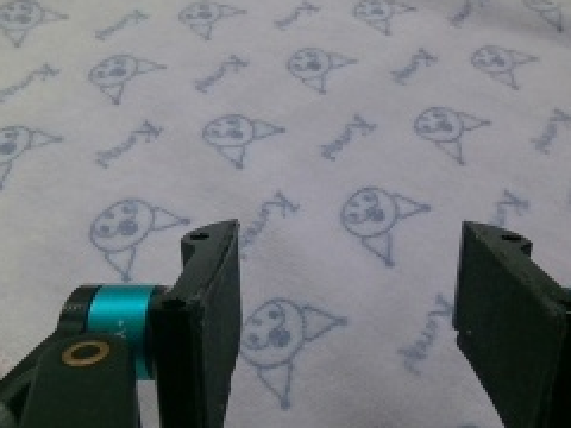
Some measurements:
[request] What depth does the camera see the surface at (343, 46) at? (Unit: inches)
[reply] 9
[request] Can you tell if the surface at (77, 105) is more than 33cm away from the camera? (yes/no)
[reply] no
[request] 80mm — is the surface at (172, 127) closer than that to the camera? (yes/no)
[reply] no
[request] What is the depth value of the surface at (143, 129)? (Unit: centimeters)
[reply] 20
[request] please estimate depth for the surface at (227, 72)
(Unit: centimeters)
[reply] 22
